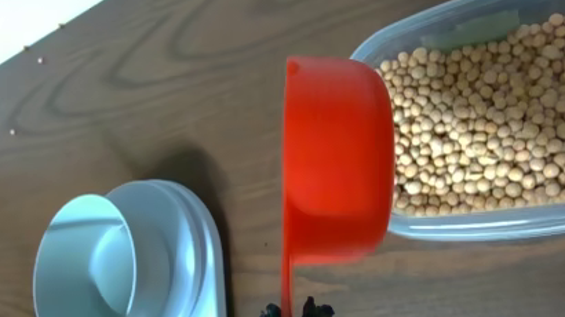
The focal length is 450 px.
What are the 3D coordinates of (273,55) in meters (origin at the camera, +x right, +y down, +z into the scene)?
(-0.007, -0.085, 0.380)

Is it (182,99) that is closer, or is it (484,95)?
(484,95)

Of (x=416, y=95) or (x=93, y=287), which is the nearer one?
(x=416, y=95)

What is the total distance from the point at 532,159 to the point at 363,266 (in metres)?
0.130

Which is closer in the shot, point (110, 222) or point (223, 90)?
point (110, 222)

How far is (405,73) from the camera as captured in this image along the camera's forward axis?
0.848 ft

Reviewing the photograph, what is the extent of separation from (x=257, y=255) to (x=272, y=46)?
174mm

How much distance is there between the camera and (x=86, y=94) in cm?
50.8

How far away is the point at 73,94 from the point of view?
521mm

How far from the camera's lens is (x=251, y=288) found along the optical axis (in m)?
0.342

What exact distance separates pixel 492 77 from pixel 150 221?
25.5 centimetres

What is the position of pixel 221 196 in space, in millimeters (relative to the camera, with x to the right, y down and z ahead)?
(-52, 32, 377)

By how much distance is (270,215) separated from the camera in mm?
347

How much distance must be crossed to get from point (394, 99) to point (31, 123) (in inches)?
18.99

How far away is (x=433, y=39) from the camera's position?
25.0cm

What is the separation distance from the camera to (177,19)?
454 mm

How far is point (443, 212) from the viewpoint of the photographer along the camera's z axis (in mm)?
232
